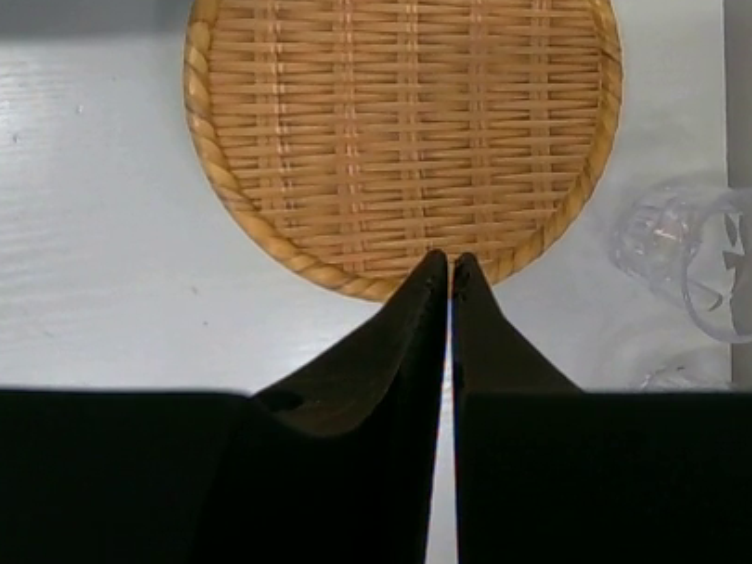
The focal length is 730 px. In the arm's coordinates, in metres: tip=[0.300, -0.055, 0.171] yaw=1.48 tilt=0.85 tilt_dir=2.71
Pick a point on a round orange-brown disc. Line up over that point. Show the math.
Round orange-brown disc: pixel (403, 69)
Where the gripper would land: (339, 195)
Gap right in the picture ≈ 0.028 m
Gap up in the picture ≈ 0.049 m
Picture right, in the arm's axes = (cos(yaw), sin(yaw)) = (cos(1.48), sin(1.48)) = (0.091, 0.996)
Picture up, in the arm's axes = (-sin(yaw), cos(yaw)) = (-0.996, 0.091)
Move = gap right × picture right + gap up × picture up = 0.028 × (0.091, 0.996) + 0.049 × (-0.996, 0.091) = (-0.046, 0.032) m
New position = tip + move = (0.300, -0.055) + (-0.046, 0.032) = (0.254, -0.023) m
Length of the move = √((-0.046)² + 0.032²) = 0.056 m
Lined up before the move (within 0.02 m)? 0.056 ≥ 0.02, so no
